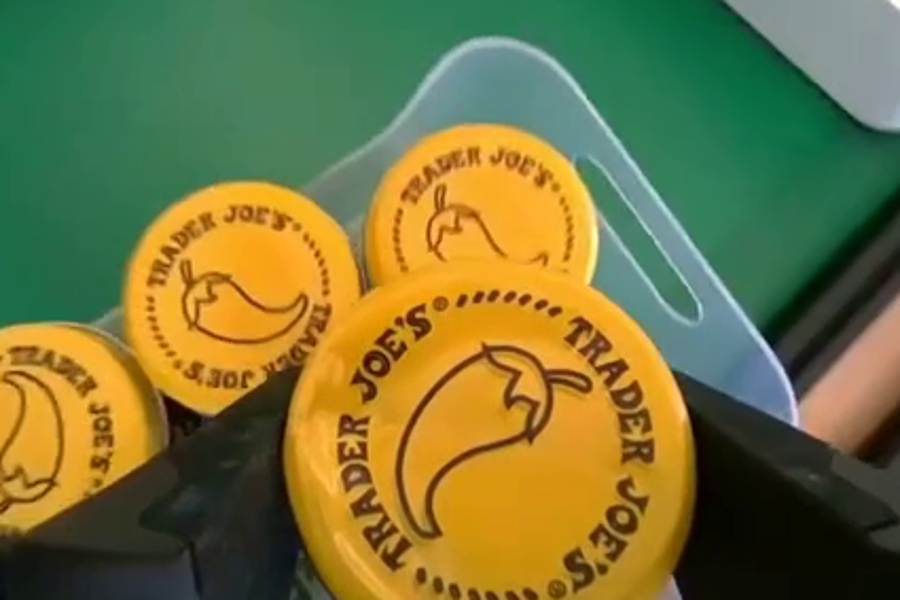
<question>Exchanging the yellow-lidded jar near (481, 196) with the yellow lid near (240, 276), does the yellow-lidded jar travel toward the image's right or left side?</question>
<answer>left</answer>
<question>Of the two ends of the x-interval covering the yellow lid and the yellow-lidded jar, which, left or right, is set by the yellow lid?</question>
<answer>left</answer>
